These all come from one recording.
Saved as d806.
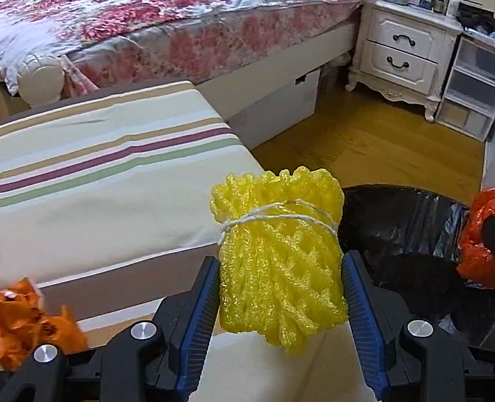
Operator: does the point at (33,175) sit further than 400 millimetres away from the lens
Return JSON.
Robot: {"value": false}
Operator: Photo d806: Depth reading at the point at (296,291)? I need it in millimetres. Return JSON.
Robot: {"value_mm": 108}
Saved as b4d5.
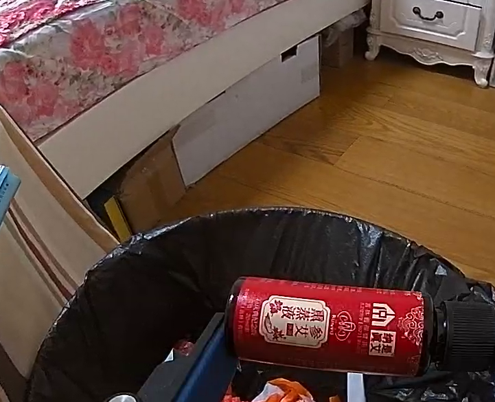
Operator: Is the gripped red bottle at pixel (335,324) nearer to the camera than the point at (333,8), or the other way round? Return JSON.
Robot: {"value": "gripped red bottle at pixel (335,324)"}
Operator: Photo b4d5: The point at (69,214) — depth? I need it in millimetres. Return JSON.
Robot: {"value_mm": 425}
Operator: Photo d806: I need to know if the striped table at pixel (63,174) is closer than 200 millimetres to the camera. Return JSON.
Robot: {"value": false}
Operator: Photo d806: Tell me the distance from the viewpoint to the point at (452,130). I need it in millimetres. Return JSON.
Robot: {"value_mm": 1595}
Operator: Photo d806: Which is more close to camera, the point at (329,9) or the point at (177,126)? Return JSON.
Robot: {"value": "point at (177,126)"}
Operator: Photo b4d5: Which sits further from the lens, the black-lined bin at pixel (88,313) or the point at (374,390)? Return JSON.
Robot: {"value": "black-lined bin at pixel (88,313)"}
